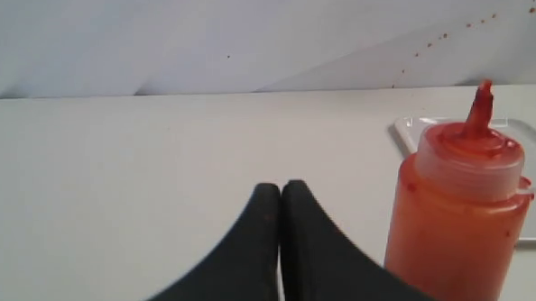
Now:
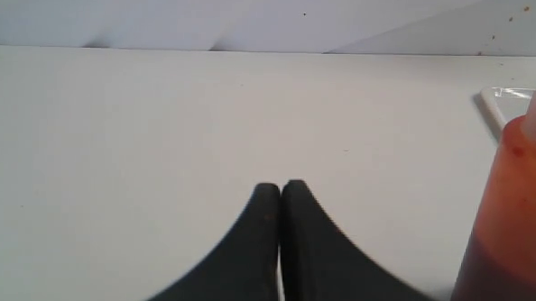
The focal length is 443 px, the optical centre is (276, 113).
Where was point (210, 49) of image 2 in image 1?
[135, 93]
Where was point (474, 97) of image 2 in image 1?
[388, 128]
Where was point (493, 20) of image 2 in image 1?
[401, 55]
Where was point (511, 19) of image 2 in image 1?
[417, 54]
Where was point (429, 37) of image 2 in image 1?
[346, 73]
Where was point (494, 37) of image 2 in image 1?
[404, 71]
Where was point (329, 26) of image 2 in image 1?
[254, 67]
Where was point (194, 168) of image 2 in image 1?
[119, 220]
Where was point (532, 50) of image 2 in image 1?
[438, 80]
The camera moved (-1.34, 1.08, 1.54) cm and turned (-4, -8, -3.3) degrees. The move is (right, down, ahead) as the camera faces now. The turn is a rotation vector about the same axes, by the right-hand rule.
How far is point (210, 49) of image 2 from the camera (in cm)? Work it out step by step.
Match in image 1: (135, 93)
Lens distortion: small
Corrected for the turn = (135, 93) rotated by (4, 8, 3.3) degrees = (202, 57)
Parallax in x = 202 - 210 = -8 px, too small to triangulate
Estimated depth ≈ 69.1 cm
